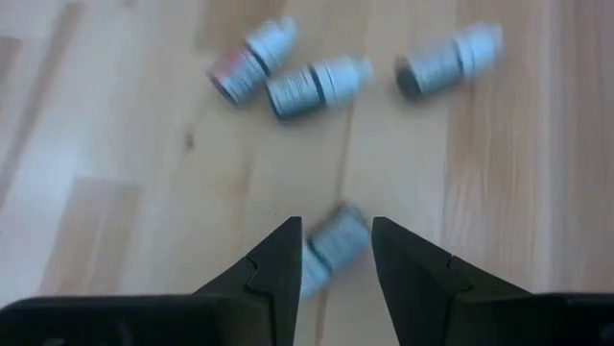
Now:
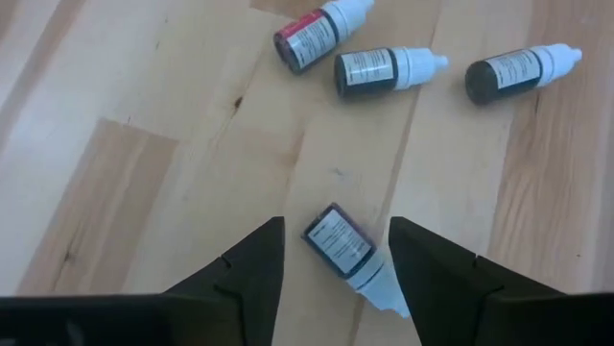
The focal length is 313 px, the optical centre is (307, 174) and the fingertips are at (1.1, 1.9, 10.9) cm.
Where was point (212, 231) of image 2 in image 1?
[179, 266]
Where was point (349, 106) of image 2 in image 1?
[289, 127]
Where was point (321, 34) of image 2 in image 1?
[249, 69]
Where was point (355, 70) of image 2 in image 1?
[281, 97]
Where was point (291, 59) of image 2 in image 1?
[226, 96]
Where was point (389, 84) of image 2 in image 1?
[319, 103]
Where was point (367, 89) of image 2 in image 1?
[300, 112]
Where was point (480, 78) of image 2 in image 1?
[407, 77]
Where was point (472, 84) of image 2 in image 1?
[402, 83]
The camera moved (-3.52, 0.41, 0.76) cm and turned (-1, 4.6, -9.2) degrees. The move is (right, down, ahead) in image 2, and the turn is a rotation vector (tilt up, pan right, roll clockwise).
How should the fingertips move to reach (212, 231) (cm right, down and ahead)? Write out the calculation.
Same point in image 1: (179, 266)
Lens distortion: small
Without the rotation = (179, 266) rotated by (1, -4.6, 9.2) degrees = (136, 239)
Disparity in x = 136 - 212 = -76 px
Pixels from centre = 136 - 307 = -171 px
Depth = (focal length * move right - pixels from centre * move ahead) / disparity = (313 * (-3.52) - (-171) * 0.76) / (-76) = (-1101.76 - (-129.96)) / (-76) = -971.8 / (-76) = 12.8 cm
Right of the camera = (x - centre x) * depth / focal length = (212 - 307) * 12.8 / 313 = -3.9 cm
Down from the camera = (y - centre y) * depth / focal length = (231 - 174) * 12.8 / 313 = 2.3 cm
From the fingertips = (right, down, depth) - fingertips = (-3.9, 2.3, 12.8) - (1.1, 1.9, 10.9) = (-5.0, 0.4, 1.9) cm
Between the fingers? no
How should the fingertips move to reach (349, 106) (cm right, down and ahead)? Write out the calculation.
Same point in image 1: (289, 127)
Lens distortion: small
Without the rotation = (289, 127) rotated by (1, -4.6, 9.2) degrees = (272, 117)
Disparity in x = 272 - 349 = -77 px
Pixels from centre = 272 - 307 = -35 px
Depth = (focal length * move right - pixels from centre * move ahead) / disparity = (313 * (-3.52) - (-35) * 0.76) / (-77) = (-1101.76 - (-26.6)) / (-77) = -1075.16 / (-77) = 14.0 cm
Right of the camera = (x - centre x) * depth / focal length = (349 - 307) * 14.0 / 313 = 1.9 cm
Down from the camera = (y - centre y) * depth / focal length = (106 - 174) * 14.0 / 313 = -3.0 cm
From the fingertips = (right, down, depth) - fingertips = (1.9, -3.0, 14.0) - (1.1, 1.9, 10.9) = (0.8, -4.9, 3.1) cm
Between the fingers? no
